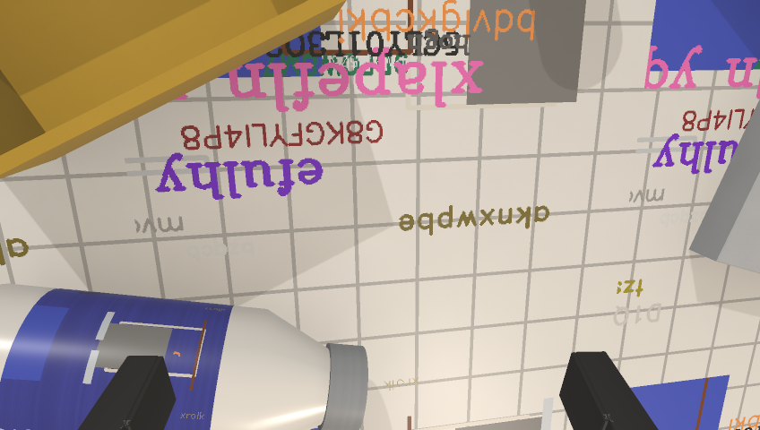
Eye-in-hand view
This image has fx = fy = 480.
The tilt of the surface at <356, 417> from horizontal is 4°.
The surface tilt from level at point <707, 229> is 90°.
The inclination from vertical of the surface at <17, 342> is 40°.
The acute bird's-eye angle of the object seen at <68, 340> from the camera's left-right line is 11°.
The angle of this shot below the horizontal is 71°.
